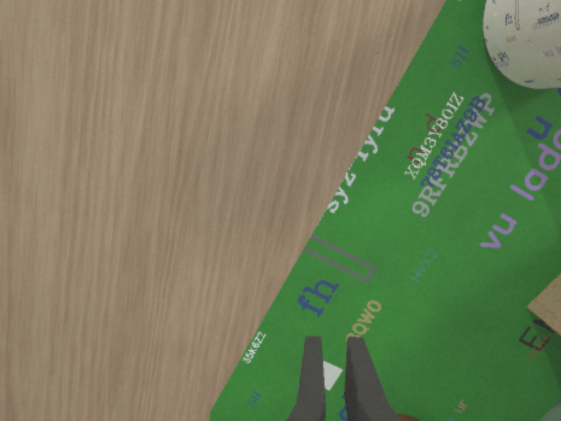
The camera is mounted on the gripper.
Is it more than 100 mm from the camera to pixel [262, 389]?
yes
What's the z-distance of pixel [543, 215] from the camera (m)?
Looks like 0.256 m.
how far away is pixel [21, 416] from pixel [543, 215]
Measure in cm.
It's about 36.8 cm.
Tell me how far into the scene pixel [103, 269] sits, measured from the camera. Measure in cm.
It's roughly 26.5 cm from the lens.
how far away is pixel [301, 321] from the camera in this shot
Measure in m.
Roughly 0.273 m.
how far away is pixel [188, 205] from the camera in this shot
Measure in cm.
I'd say 25.6 cm.
